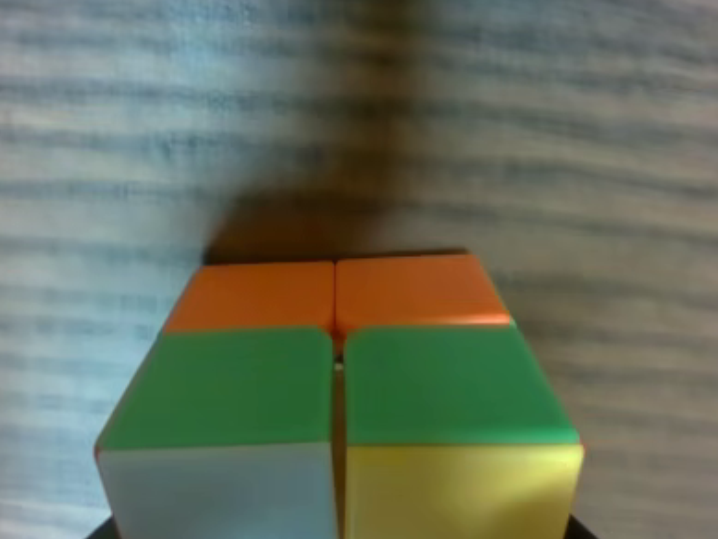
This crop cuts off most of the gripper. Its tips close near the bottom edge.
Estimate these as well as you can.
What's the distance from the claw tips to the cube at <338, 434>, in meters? 0.034 m.
